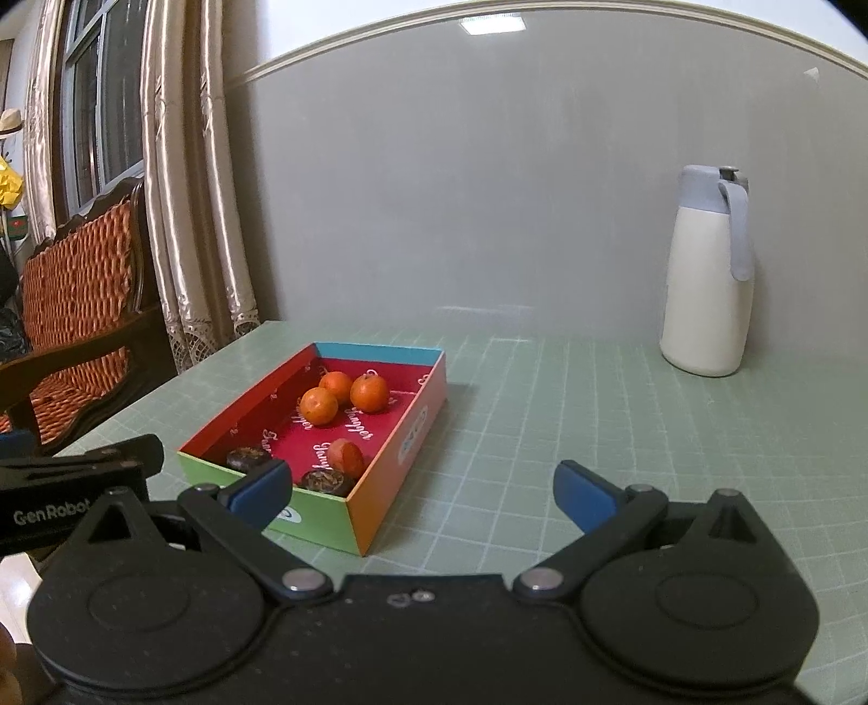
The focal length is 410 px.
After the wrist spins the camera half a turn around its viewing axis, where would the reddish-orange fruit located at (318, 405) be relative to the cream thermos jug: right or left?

right

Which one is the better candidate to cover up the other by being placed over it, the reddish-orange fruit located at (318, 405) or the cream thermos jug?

the cream thermos jug

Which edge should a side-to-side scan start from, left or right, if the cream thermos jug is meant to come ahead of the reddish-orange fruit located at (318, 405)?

right

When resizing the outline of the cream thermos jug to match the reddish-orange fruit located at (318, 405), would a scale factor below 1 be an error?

no

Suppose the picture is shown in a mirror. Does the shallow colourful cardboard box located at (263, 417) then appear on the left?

no

